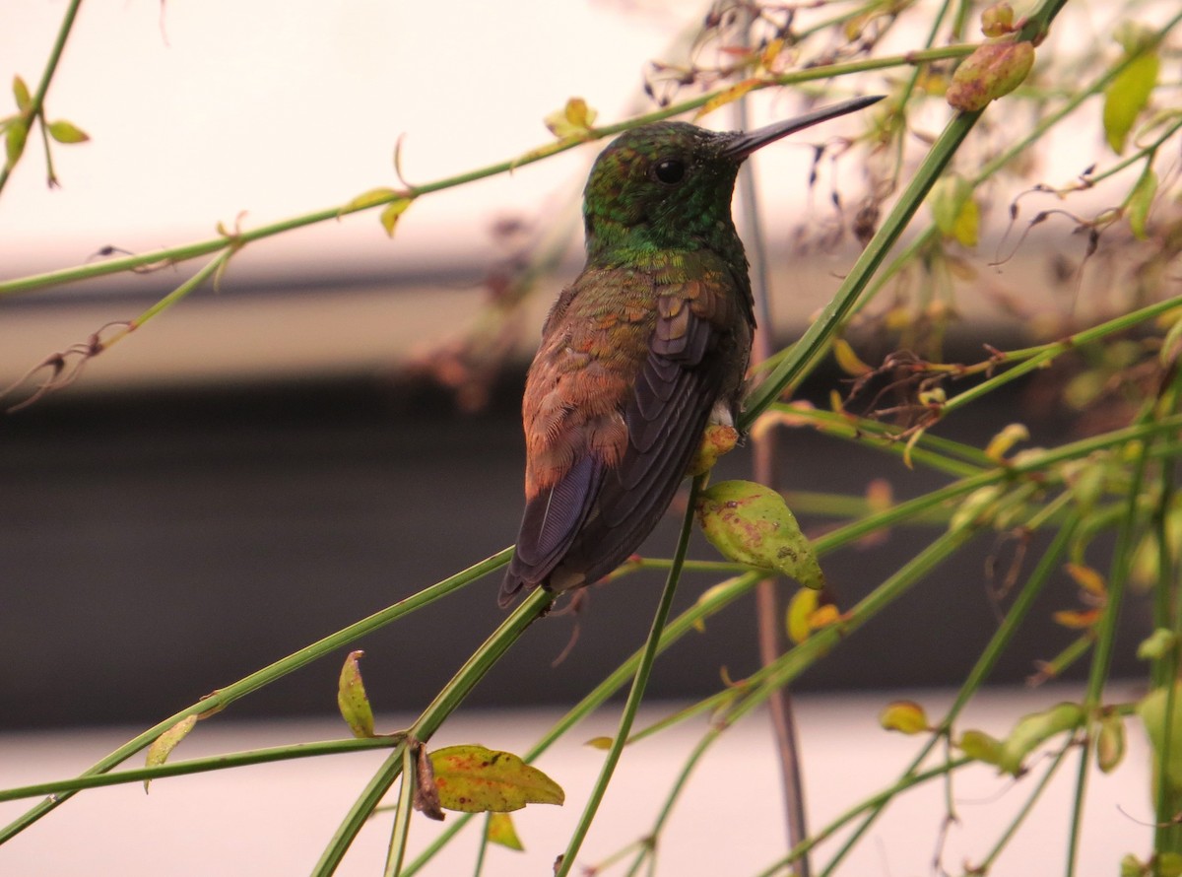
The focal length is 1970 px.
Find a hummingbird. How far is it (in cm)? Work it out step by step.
Pixel: (637, 349)
Edges: (556, 590), (711, 132)
Size in the image = √((711 − 556)² + (590 − 132)²) = 484 px
Real size ≈ 6.5 cm
Distance from the camera = focal length × real size ÷ size in the image = 1970 × 6.5 ÷ 484 = 26.5 cm
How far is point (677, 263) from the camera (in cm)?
28.5
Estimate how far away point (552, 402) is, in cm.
25.8
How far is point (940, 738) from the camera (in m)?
0.24
